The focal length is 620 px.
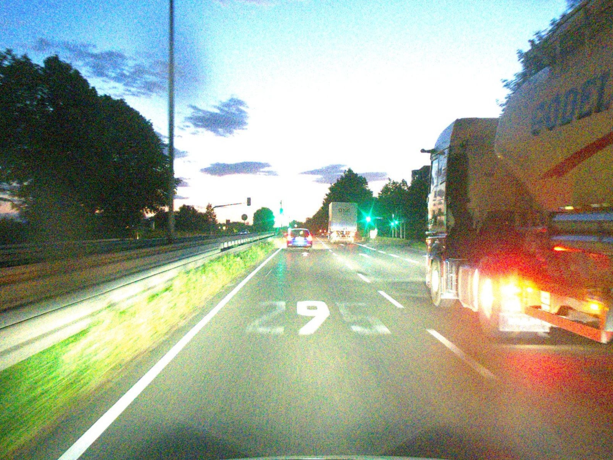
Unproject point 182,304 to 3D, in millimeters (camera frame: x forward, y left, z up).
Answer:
(9931, 1991, -1134)

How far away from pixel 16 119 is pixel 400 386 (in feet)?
137

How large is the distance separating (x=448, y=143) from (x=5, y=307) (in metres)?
9.32

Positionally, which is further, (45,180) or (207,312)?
(45,180)

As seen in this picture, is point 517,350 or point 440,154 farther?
point 440,154

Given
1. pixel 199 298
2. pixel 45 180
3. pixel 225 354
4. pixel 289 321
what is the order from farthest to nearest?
pixel 45 180, pixel 199 298, pixel 289 321, pixel 225 354

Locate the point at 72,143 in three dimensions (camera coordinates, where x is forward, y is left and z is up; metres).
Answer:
(42.55, 16.05, 5.64)

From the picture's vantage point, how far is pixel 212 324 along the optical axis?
9.96m

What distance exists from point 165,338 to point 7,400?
13.3 ft

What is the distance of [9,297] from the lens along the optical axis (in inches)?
190

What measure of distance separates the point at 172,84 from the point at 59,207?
32313 millimetres

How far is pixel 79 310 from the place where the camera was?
21.1ft

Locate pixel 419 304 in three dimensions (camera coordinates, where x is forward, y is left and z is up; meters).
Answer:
(12.88, -2.35, -1.48)

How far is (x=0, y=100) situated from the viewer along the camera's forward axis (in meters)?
40.9

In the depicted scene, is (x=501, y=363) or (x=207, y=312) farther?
(x=207, y=312)

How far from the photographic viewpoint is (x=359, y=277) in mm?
19726

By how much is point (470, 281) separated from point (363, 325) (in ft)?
6.62

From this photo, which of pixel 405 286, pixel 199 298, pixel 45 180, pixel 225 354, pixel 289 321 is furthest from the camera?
pixel 45 180

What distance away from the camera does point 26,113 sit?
41706mm

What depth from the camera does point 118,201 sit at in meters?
56.7

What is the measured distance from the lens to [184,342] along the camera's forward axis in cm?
833

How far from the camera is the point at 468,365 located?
709 cm

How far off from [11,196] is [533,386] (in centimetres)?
4277
